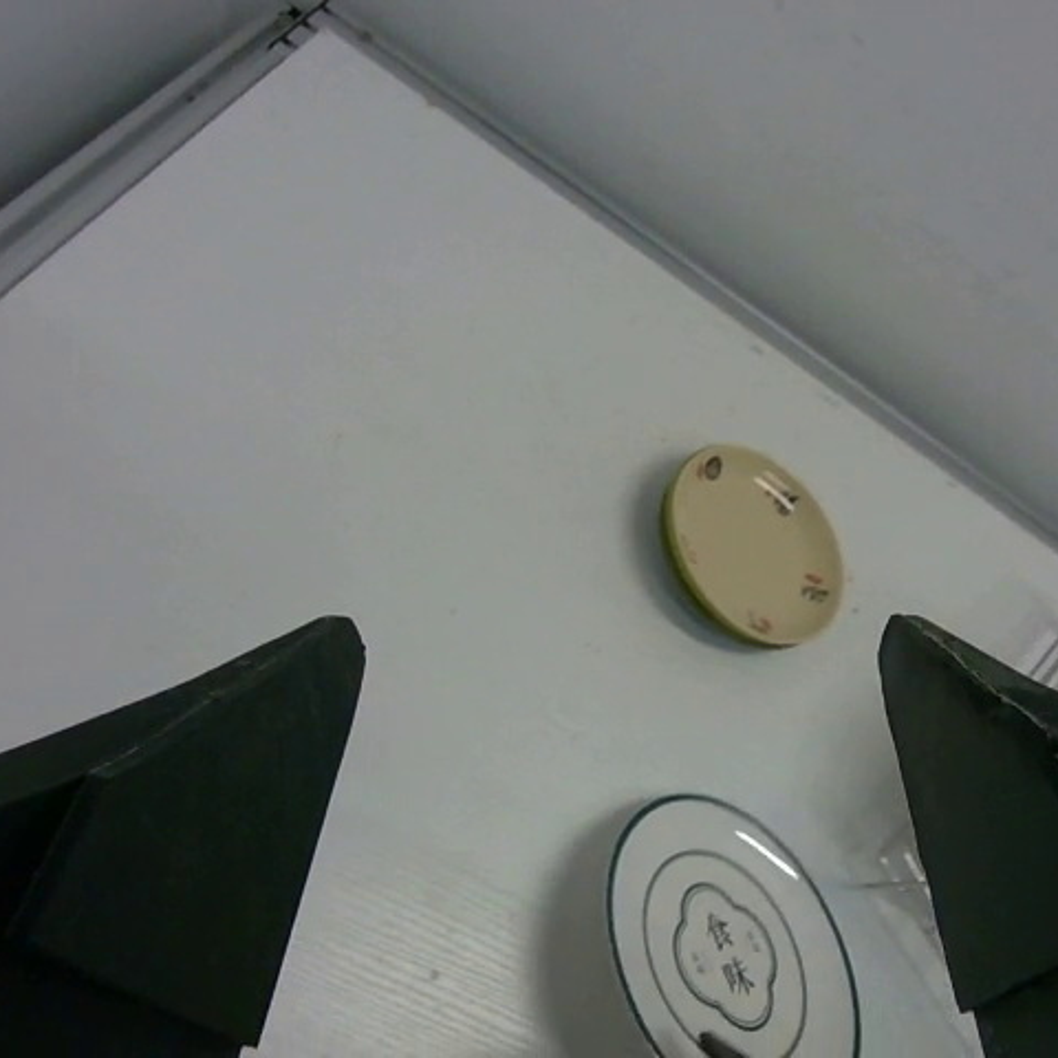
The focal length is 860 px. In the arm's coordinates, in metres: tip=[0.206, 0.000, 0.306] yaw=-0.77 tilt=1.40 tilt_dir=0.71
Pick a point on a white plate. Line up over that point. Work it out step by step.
White plate: pixel (728, 948)
Going straight down, the gripper lands at: (316, 861)
Gap right in the picture ≈ 0.231 m
Gap up in the picture ≈ -0.033 m
Picture right, in the arm's axes = (cos(yaw), sin(yaw)) = (cos(-0.77), sin(-0.77)) = (0.718, -0.696)
Picture up, in the arm's axes = (-sin(yaw), cos(yaw)) = (0.696, 0.718)
Move = gap right × picture right + gap up × picture up = 0.231 × (0.718, -0.696) + (-0.033) × (0.696, 0.718) = (0.143, -0.184) m
Target = tip + move = (0.206, 0.000) + (0.143, -0.184) = (0.349, -0.184) m
Length of the move = √(0.143² + (-0.184)²) = 0.233 m
Already lined up (within 0.02 m)? 0.233 ≥ 0.02, so no
